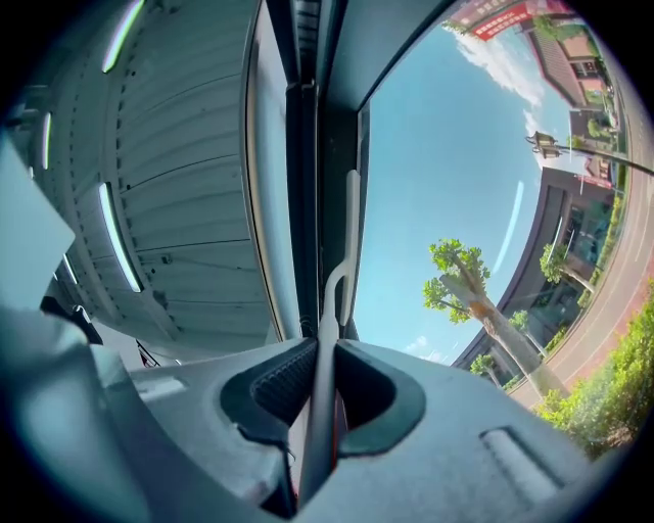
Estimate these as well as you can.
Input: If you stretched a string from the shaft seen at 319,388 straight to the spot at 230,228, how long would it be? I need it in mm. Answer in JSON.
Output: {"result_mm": 1393}
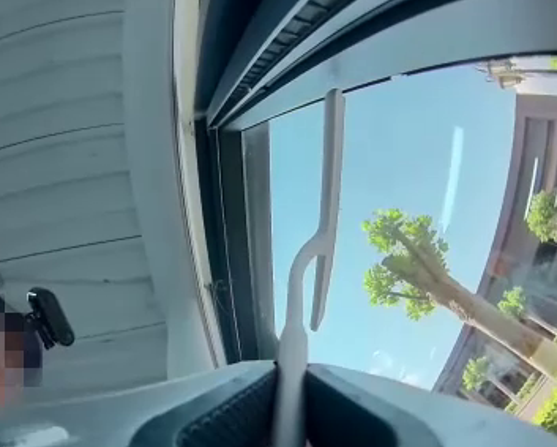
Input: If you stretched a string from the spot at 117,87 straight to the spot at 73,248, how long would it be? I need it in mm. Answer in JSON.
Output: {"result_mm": 996}
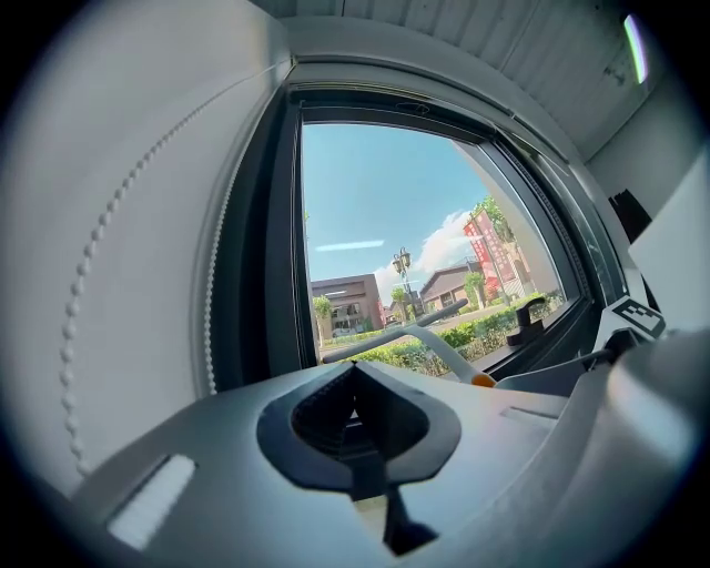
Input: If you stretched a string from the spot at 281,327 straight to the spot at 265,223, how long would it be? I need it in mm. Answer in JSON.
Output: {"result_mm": 119}
